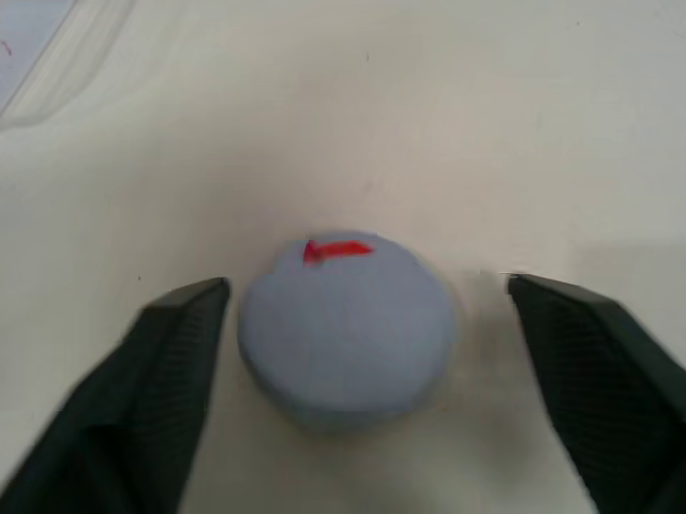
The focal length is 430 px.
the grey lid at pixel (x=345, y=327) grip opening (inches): 1.8
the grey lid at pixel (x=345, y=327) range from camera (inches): 3.6
